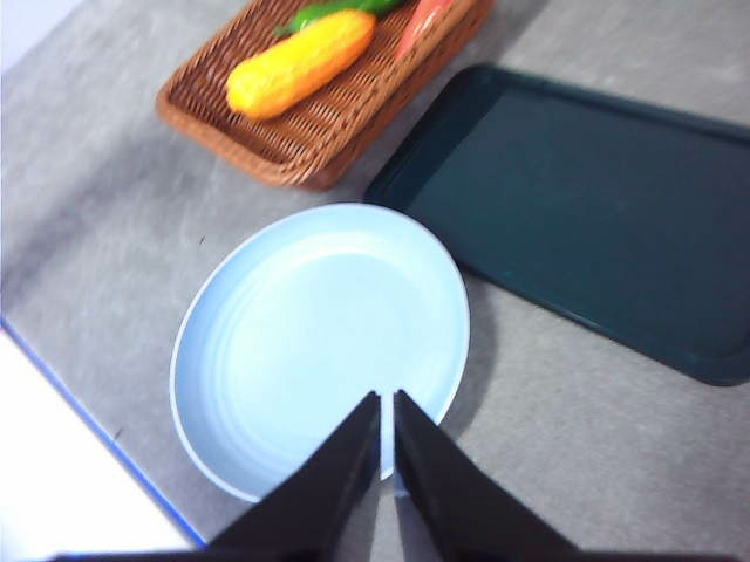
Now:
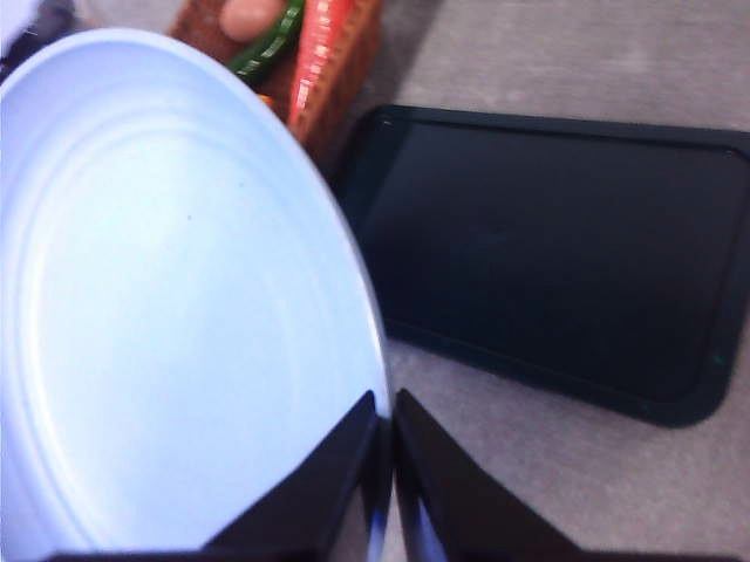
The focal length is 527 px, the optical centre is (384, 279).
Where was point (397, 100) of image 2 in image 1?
[498, 63]
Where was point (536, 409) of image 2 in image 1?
[581, 347]
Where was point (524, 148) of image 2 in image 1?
[613, 124]
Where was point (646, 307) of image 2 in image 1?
[706, 275]
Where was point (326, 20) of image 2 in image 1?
out of view
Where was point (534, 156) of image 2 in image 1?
[622, 132]
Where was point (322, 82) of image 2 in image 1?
[442, 20]
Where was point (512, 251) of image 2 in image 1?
[586, 208]
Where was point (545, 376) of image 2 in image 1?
[598, 319]
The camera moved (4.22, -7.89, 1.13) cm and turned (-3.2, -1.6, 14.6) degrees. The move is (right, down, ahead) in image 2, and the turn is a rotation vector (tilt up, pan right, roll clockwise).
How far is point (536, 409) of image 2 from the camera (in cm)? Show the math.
In image 1: (581, 347)
Lens distortion: small
Without the rotation = (581, 347) rotated by (3.2, 1.6, -14.6) degrees = (604, 264)
Disparity in y = 264 − 409 = -145 px
Pixels from centre = 264 − 279 = -15 px
Depth = (focal length × move down − pixels from centre × move ahead) ÷ disparity = (527 × (-7.89) − (-15) × 1.13) ÷ (-145) = (-4158.03 − (-16.95)) ÷ (-145) = -4141.08 ÷ (-145) = 28.6 cm
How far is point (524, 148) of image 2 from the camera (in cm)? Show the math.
In image 1: (613, 124)
Lens distortion: small
Without the rotation = (613, 124) rotated by (3.2, 1.6, -14.6) degrees = (584, 33)
Disparity in y = 33 − 148 = -115 px
Pixels from centre = 33 − 279 = -246 px
Depth = (focal length × move down − pixels from centre × move ahead) ÷ disparity = (527 × (-7.89) − (-246) × 1.13) ÷ (-115) = (-4158.03 − (-277.98)) ÷ (-115) = -3880.05 ÷ (-115) = 33.7 cm
